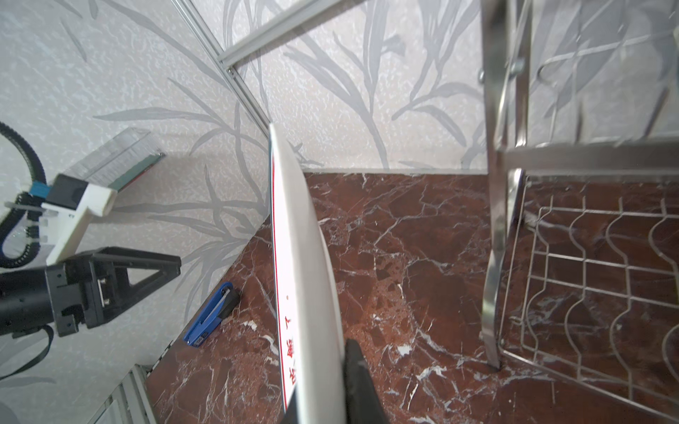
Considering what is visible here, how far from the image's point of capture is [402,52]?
1.491ft

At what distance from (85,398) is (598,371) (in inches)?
38.57

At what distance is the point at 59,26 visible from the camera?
18.98 inches

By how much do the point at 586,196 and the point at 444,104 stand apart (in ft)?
0.90

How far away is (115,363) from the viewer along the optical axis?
0.61 metres

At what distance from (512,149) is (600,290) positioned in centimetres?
36.0

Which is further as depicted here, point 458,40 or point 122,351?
point 122,351

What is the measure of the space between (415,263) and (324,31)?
47.8 centimetres

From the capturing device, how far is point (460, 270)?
403 millimetres

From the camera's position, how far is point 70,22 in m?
0.49

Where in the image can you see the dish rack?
(503, 184)

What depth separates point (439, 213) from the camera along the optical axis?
19.37 inches

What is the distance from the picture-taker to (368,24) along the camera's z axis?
0.45 metres

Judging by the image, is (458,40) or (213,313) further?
(213,313)

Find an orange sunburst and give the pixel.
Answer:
[297,239]

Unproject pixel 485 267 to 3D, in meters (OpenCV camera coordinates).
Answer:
(0.252, 0.082, 0.389)

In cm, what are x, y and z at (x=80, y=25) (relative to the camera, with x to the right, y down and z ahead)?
(-52.6, -37.3, 50.3)

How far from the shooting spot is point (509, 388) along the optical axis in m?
0.29

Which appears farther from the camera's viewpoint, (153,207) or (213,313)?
(153,207)
